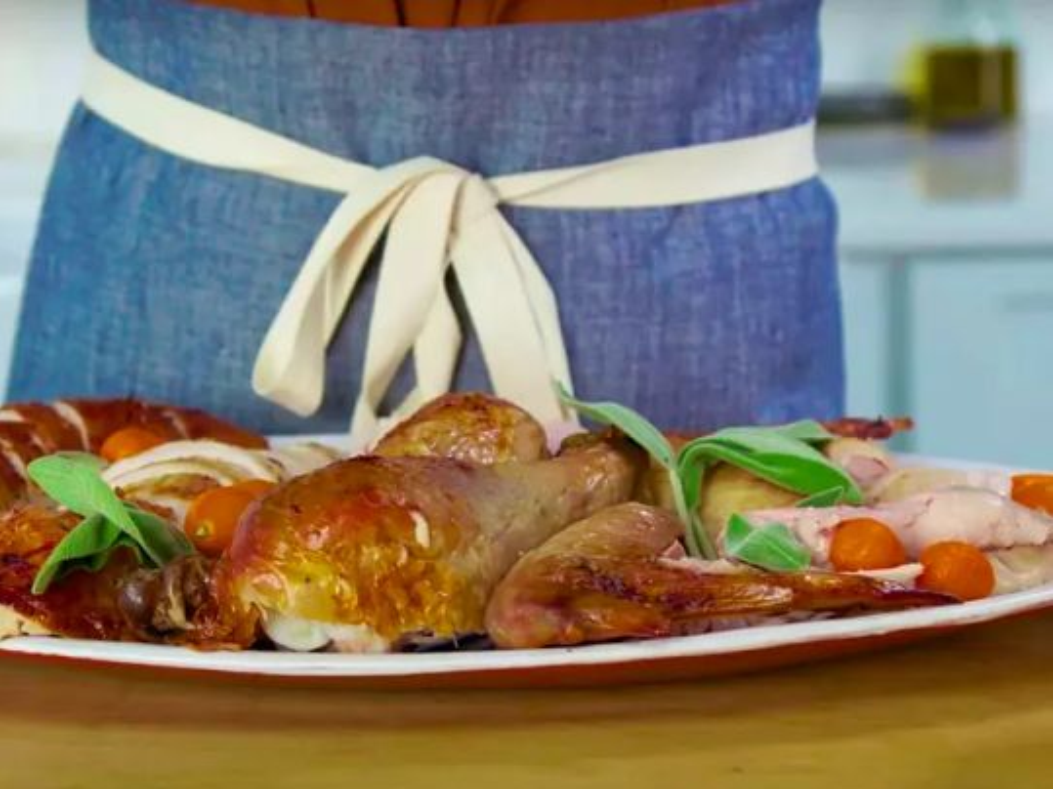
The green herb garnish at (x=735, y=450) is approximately 0.05 meters in width.
